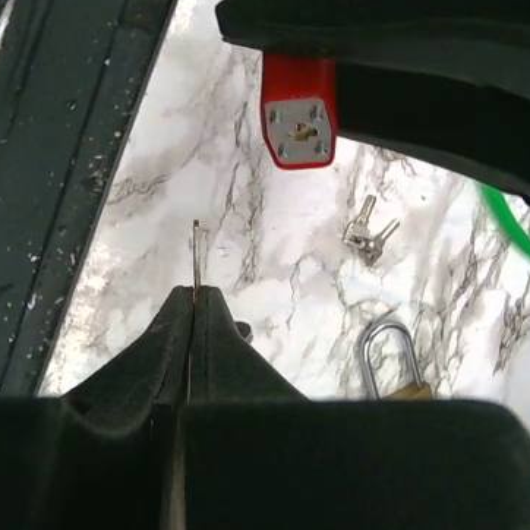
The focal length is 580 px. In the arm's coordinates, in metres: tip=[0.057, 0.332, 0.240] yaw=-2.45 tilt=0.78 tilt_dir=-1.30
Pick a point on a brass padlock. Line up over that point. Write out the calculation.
Brass padlock: pixel (375, 328)
Spot straight below the gripper: (76, 194)
Gap right in the image ≈ 0.216 m
Gap up in the image ≈ -0.115 m
Image right, in the arm's axes = (cos(yaw), sin(yaw)) = (cos(-2.45), sin(-2.45)) = (-0.770, -0.638)
Image up, in the arm's axes = (-sin(yaw), cos(yaw)) = (0.638, -0.770)
Move = gap right * image right + gap up * image up = 0.216 * (-0.770, -0.638) + (-0.115) * (0.638, -0.770) = (-0.240, -0.049) m
Goal = tip + move = (0.057, 0.332) + (-0.240, -0.049) = (-0.183, 0.283) m
Distance to move = sqrt((-0.240)^2 + (-0.049)^2) = 0.245 m
Lined up already (within 0.02 m)? 0.245 >= 0.02, so no
